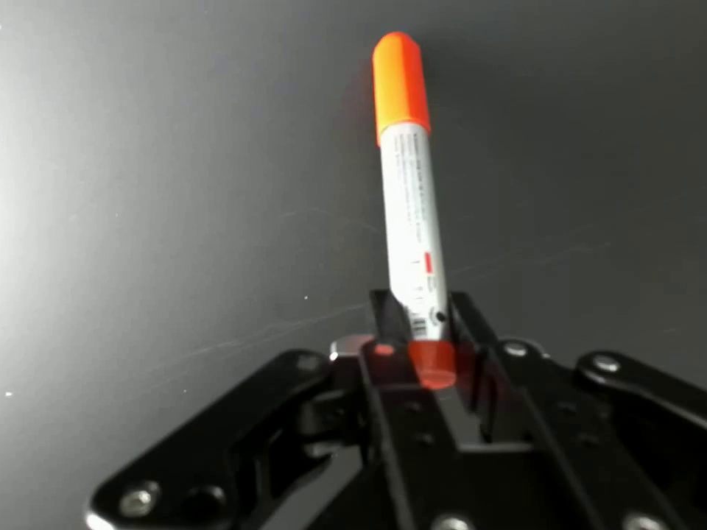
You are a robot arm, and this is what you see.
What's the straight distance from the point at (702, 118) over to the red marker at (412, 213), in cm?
About 16.9 cm.
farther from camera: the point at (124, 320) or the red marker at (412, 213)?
The point at (124, 320).
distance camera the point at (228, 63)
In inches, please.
About 8.6 in.
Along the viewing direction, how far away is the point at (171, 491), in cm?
About 8.2 cm.
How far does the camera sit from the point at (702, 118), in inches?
About 10.0 in.
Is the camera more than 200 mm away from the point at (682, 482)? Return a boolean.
False
